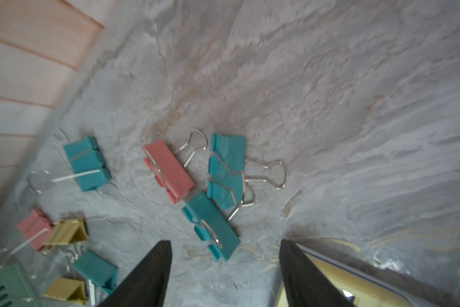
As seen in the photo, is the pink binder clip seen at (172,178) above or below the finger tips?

above

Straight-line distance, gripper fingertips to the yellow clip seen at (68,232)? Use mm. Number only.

218

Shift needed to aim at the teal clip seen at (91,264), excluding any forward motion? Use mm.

158 to the left; 110 down

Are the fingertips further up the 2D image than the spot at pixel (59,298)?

yes

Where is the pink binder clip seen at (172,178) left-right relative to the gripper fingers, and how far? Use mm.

48 to the left

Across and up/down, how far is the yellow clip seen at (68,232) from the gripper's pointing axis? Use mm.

187 to the left; 82 down

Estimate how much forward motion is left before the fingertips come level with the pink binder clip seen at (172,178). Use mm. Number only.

60

